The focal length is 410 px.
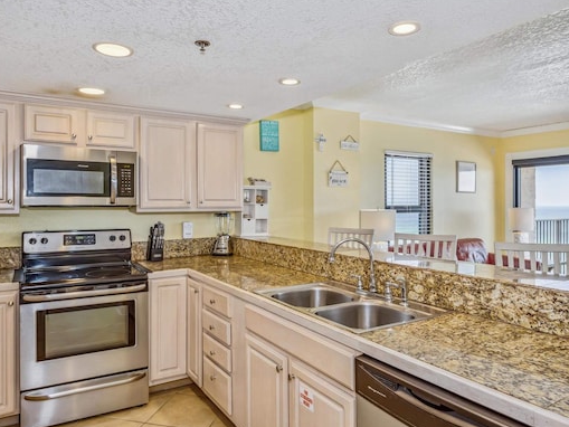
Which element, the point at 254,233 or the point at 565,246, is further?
the point at 254,233

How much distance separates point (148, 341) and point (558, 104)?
517cm

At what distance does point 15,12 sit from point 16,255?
78.3 inches

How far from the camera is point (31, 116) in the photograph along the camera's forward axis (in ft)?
9.01

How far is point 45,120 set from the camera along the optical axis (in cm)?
279

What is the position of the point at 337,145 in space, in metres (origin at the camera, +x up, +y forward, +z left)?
(0.76, 4.60, -0.58)

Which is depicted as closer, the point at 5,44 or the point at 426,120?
the point at 5,44

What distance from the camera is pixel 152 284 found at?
113 inches

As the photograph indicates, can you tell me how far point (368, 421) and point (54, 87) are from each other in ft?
8.37

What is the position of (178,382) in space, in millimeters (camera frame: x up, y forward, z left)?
(-1244, 3036, 782)

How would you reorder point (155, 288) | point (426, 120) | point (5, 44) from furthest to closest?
point (426, 120), point (155, 288), point (5, 44)

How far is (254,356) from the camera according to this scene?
84.2 inches

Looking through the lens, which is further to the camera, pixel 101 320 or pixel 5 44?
pixel 101 320

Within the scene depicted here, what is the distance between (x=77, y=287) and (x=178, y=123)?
148 cm

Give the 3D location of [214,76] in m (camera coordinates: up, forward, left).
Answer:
(0.80, 2.38, 0.41)

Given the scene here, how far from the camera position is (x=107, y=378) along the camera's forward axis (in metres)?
2.68

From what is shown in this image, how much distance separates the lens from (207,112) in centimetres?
329

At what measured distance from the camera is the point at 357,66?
7.36 feet

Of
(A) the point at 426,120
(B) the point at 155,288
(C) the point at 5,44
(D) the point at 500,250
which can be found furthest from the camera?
(A) the point at 426,120

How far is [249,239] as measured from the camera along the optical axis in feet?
11.6

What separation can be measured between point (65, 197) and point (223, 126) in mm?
1370

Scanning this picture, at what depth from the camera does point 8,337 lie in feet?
8.03

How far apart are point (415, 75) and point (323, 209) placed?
64.1 inches
